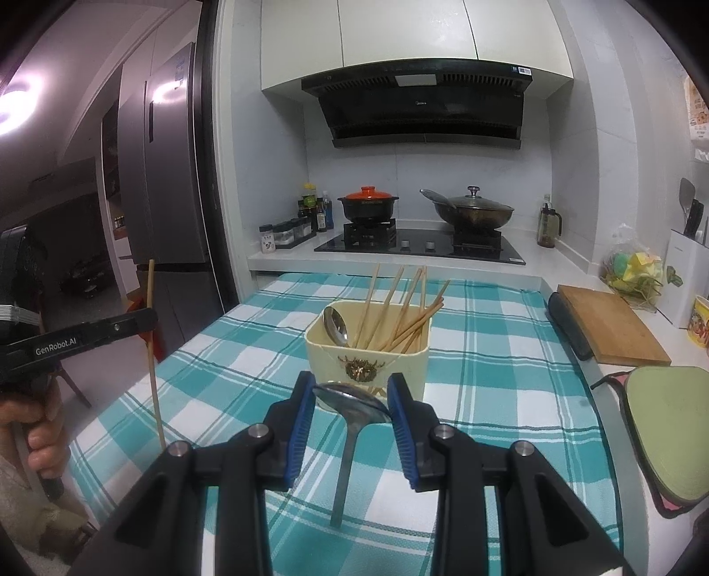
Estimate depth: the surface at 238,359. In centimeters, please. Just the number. 51.4
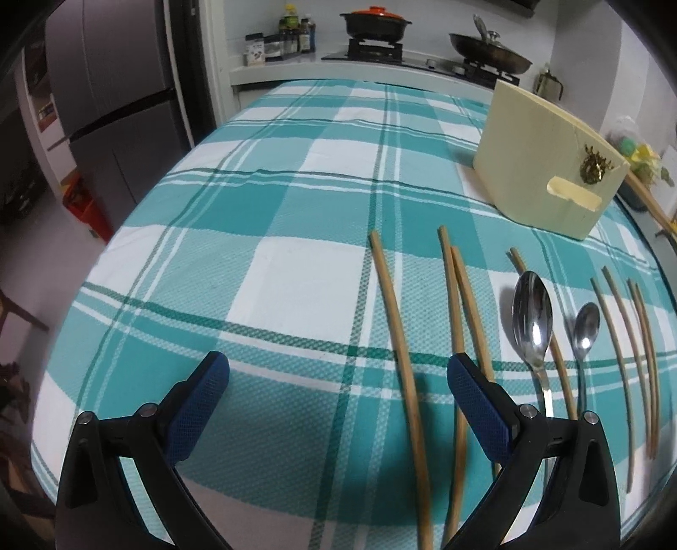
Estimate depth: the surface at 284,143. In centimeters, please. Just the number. 29.0
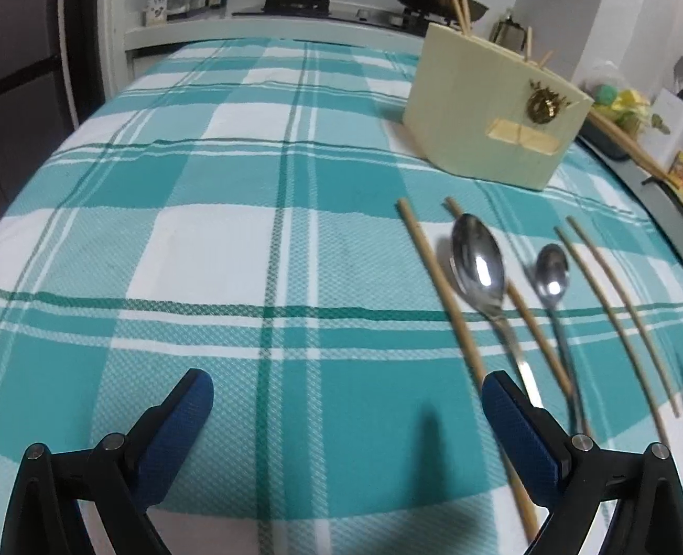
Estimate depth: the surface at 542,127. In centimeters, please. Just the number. 23.1
